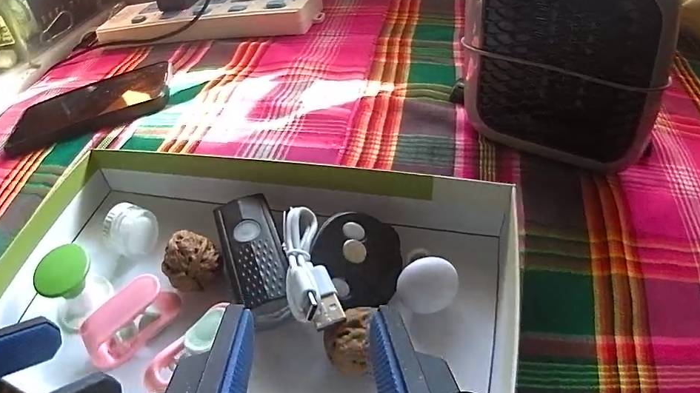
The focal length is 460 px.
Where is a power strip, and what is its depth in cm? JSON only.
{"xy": [292, 9], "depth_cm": 39.5}
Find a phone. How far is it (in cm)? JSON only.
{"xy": [127, 96], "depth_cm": 35.4}
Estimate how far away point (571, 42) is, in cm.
18.8
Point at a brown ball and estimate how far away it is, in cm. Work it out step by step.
Pixel: (345, 340)
Opposite edges: (344, 373), (349, 308)
Span in pixels = √((349 − 344)² + (373 − 308)²) = 65 px
True span ≈ 2.5 cm
Depth = focal length × true span / span in pixels = 460 × 2.5 / 65 = 17.7 cm
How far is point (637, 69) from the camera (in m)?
0.173
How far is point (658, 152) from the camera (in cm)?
24.0
